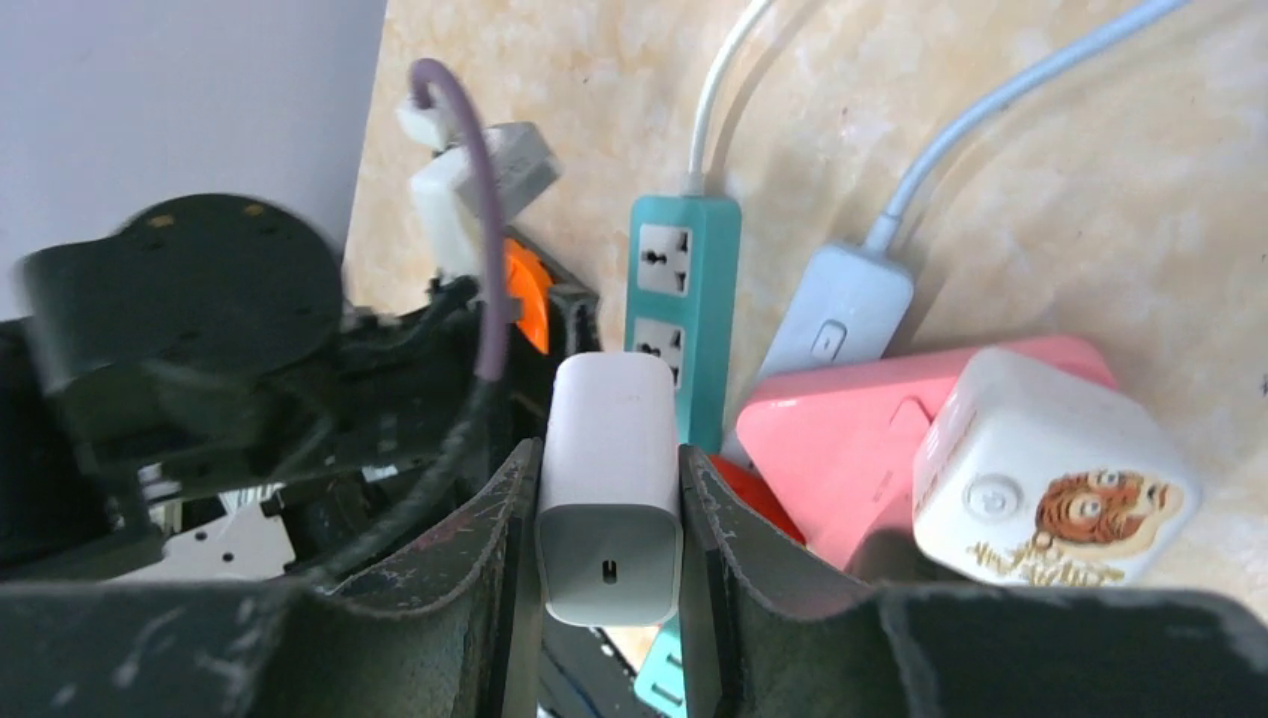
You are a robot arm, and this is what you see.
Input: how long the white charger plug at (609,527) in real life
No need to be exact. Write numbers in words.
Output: Five centimetres
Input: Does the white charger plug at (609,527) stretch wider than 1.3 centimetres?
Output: Yes
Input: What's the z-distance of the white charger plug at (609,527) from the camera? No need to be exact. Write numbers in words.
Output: Eleven centimetres
